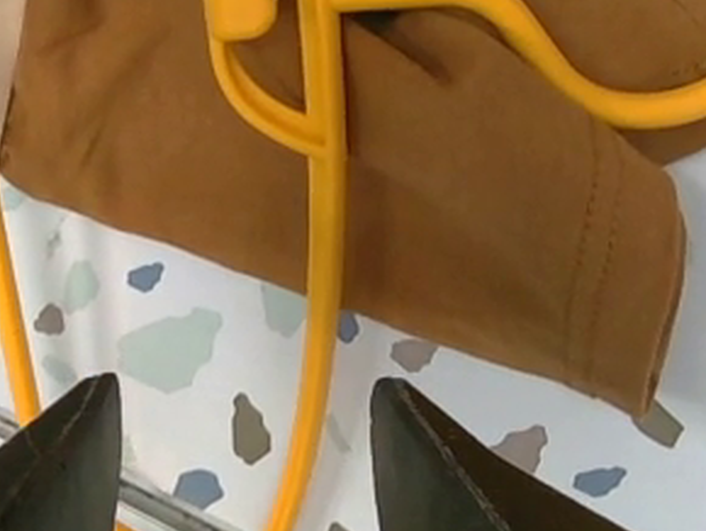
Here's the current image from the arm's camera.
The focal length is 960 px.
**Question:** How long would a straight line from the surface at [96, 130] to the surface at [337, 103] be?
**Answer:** 6.8 centimeters

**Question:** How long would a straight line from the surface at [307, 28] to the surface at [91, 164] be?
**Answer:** 7.3 centimeters

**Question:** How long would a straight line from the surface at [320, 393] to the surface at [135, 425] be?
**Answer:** 6.6 centimeters

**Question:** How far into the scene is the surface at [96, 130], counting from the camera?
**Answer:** 22.6 centimeters

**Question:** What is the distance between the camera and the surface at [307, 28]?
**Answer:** 18.7 centimeters

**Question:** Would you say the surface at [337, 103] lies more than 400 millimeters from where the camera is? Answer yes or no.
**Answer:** no

